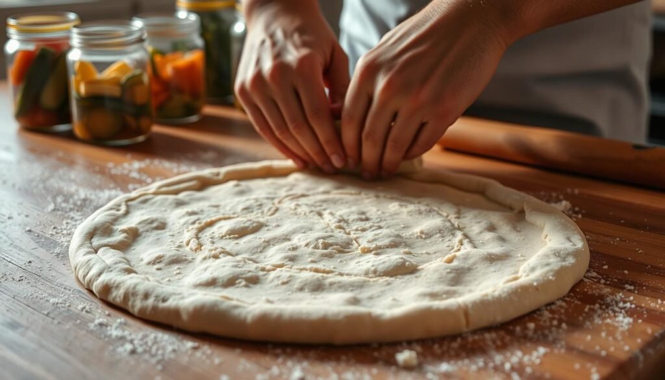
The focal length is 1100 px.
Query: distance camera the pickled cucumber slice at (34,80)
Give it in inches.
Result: 45.9 inches
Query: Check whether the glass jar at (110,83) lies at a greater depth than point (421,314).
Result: Yes
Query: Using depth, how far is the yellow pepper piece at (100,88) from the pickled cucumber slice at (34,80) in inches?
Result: 4.0 inches
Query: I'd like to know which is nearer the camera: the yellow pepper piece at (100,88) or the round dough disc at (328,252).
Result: The round dough disc
